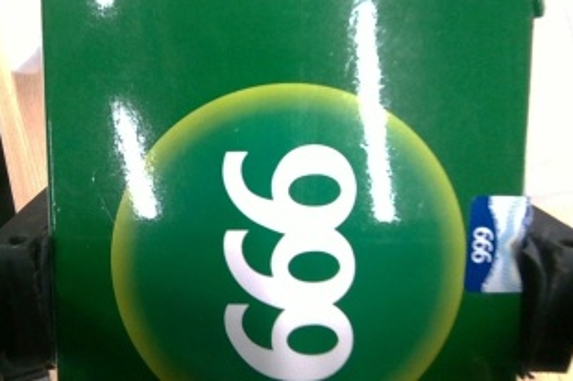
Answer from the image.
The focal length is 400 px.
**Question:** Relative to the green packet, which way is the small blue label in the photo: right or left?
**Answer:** Right

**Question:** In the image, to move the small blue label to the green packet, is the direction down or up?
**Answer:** Up

